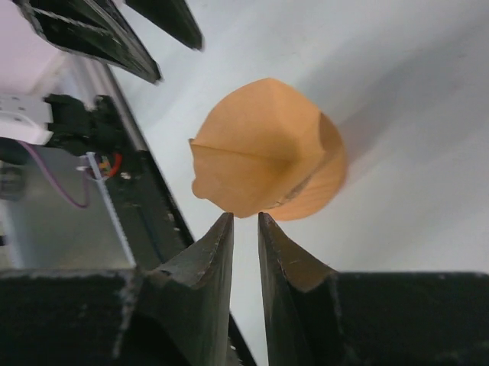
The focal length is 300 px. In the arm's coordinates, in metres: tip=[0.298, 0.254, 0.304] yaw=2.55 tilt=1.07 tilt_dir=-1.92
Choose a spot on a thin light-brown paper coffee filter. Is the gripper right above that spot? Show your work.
Thin light-brown paper coffee filter: pixel (269, 152)
Where the gripper would land: (334, 220)
Offset right in the image ≈ -0.034 m
Offset up in the image ≈ 0.064 m
Image right, in the arm's axes = (cos(yaw), sin(yaw)) = (cos(2.55), sin(2.55)) = (-0.830, 0.558)
Image up, in the arm's axes = (-sin(yaw), cos(yaw)) = (-0.558, -0.830)
Move = offset right × image right + offset up × image up = -0.034 × (-0.830, 0.558) + 0.064 × (-0.558, -0.830) = (-0.007, -0.072) m
Goal = tip + move = (0.298, 0.254) + (-0.007, -0.072) = (0.291, 0.182) m
Length of the move = √((-0.007)² + (-0.072)²) = 0.072 m
Lined up (within 0.02 m)? 0.072 ≥ 0.02, so no
